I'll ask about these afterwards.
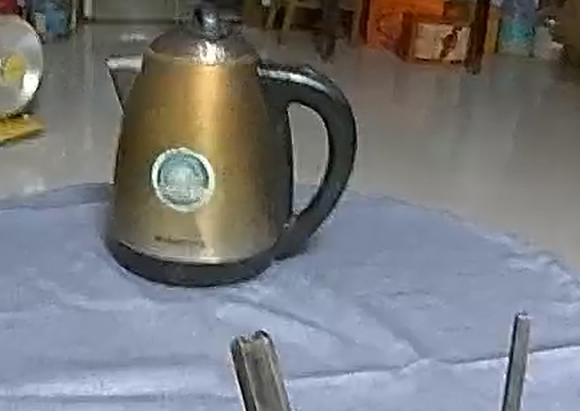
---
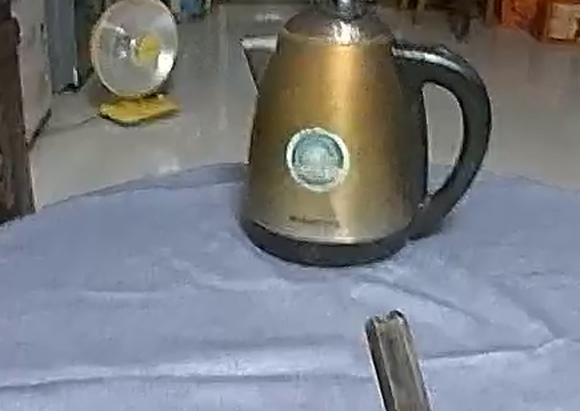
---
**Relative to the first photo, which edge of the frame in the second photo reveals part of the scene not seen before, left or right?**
left

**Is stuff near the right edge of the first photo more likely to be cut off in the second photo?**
yes

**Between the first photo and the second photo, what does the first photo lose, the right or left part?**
left

